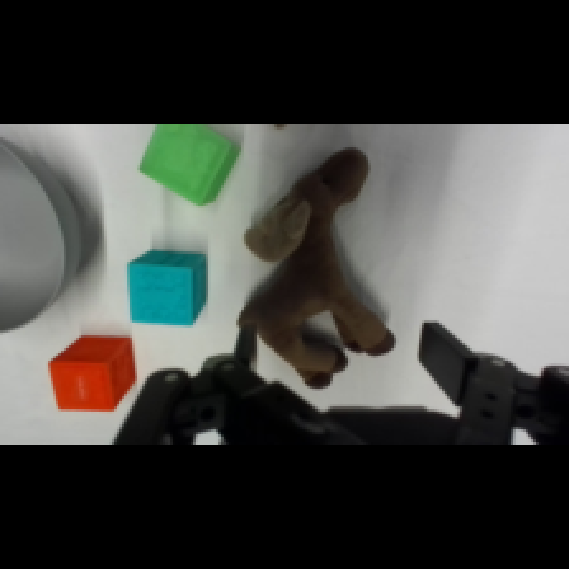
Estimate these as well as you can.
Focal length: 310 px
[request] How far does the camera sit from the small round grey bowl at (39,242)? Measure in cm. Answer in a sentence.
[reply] It's roughly 30.6 cm from the lens.
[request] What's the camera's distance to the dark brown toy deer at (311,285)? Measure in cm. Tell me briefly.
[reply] Approximately 26.1 cm.
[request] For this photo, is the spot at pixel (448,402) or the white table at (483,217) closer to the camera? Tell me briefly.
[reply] The white table at (483,217), by the look of it.
